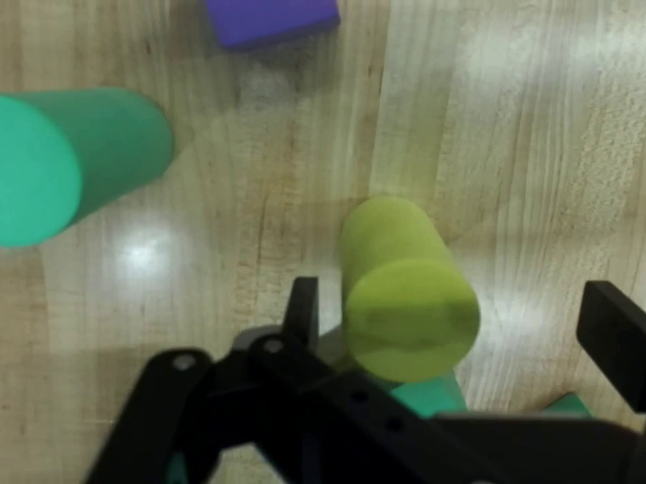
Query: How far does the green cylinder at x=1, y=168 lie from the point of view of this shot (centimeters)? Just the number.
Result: 12.5
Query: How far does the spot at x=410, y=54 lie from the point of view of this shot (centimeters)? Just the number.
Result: 18.4
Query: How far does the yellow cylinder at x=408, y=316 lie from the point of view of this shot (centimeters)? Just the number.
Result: 13.1
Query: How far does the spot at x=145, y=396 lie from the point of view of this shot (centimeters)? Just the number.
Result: 9.8
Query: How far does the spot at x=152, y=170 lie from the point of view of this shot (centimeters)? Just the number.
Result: 18.3
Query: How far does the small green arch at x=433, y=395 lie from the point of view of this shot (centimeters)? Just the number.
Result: 18.7
